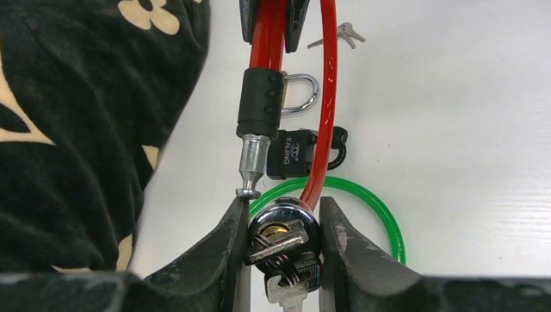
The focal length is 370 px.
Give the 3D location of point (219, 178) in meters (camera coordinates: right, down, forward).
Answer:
(-0.071, 0.029, 0.482)

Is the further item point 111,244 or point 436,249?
point 111,244

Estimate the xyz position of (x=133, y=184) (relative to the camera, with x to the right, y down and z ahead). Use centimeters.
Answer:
(-18.9, 3.7, 50.4)

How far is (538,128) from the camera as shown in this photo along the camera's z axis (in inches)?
12.98

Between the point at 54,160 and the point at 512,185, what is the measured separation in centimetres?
46.9

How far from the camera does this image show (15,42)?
0.421 meters

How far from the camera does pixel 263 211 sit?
4.81 inches

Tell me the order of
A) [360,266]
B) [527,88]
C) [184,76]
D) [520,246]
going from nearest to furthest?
[360,266] → [520,246] → [527,88] → [184,76]

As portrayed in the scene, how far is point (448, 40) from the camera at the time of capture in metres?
0.404

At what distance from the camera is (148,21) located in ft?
1.691

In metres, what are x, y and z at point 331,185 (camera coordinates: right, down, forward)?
(0.060, 0.032, 0.396)

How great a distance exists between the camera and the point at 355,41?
463mm

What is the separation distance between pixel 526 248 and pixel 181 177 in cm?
40.4

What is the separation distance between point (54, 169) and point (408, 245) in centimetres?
38.4

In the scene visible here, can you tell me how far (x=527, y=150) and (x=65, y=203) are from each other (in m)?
0.478

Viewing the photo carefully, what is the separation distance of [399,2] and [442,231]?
11.26 inches

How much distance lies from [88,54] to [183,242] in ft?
0.838

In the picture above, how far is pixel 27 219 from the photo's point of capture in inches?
15.70

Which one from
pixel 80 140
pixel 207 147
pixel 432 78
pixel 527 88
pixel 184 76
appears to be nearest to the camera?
pixel 527 88

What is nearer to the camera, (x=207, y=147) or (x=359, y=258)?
(x=359, y=258)

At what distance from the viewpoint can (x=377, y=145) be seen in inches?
15.64

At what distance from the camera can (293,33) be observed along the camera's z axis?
0.505ft

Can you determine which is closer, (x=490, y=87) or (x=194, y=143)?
(x=490, y=87)
